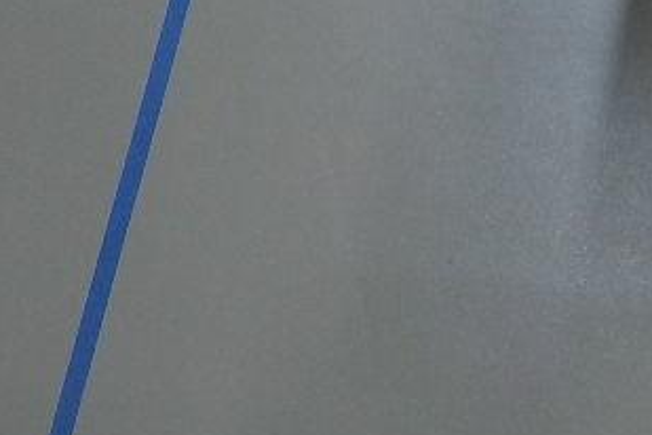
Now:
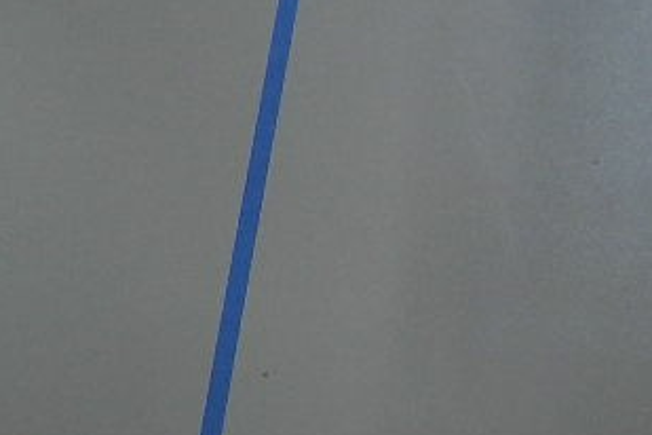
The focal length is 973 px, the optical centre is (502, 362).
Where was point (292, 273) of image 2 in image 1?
[140, 346]
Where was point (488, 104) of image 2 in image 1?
[351, 195]
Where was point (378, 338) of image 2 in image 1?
[223, 419]
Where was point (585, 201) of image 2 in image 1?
[438, 299]
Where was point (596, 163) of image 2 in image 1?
[451, 262]
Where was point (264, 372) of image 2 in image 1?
out of view
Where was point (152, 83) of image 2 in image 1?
[12, 140]
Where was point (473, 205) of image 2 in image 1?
[328, 293]
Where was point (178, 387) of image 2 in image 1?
out of view
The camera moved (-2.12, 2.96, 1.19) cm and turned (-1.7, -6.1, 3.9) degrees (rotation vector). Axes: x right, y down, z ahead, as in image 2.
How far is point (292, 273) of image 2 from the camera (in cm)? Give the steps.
Match in image 1: (140, 346)
Lens distortion: small
With the camera's turn undone = (140, 346) rotated by (1.7, 6.1, -3.9) degrees = (252, 339)
Parallax in y = 339 - 273 = 66 px
Pixels from centre = 339 - 362 = -23 px
Depth = (focal length * move down - pixels from centre * move ahead) / parallax = (973 * 2.96 - (-23) * 1.19) / 66 = (2880.08 - (-27.37)) / 66 = 2907.45 / 66 = 44.1 cm
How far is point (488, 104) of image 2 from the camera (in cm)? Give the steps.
Match in image 1: (351, 195)
Lens distortion: small
With the camera's turn undone = (351, 195) rotated by (1.7, 6.1, -3.9) degrees = (443, 174)
Parallax in y = 174 - 104 = 70 px
Pixels from centre = 174 - 362 = -188 px
Depth = (focal length * move down - pixels from centre * move ahead) / parallax = (973 * 2.96 - (-188) * 1.19) / 70 = (2880.08 - (-223.72)) / 70 = 3103.8 / 70 = 44.3 cm
